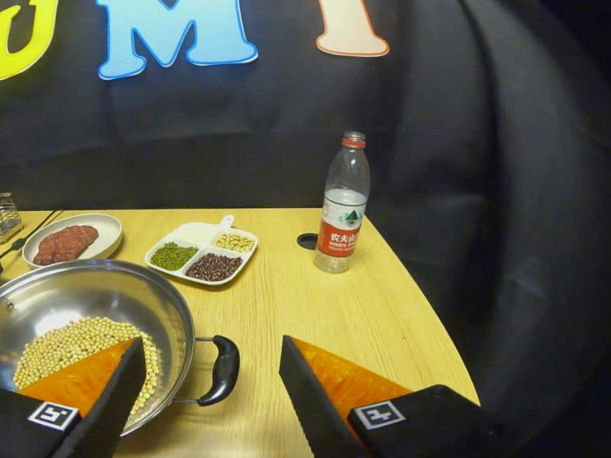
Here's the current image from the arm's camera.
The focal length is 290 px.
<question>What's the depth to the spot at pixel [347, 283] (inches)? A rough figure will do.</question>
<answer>About 17 inches.</answer>
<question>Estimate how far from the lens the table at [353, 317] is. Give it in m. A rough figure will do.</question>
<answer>About 0.37 meters.</answer>
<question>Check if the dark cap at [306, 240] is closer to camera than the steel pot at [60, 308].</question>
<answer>No.</answer>
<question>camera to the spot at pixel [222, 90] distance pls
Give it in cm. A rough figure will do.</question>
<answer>About 52 centimeters.</answer>
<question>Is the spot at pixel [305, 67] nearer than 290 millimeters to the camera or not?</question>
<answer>No.</answer>
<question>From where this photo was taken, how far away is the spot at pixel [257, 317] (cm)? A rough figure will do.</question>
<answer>About 35 centimeters.</answer>
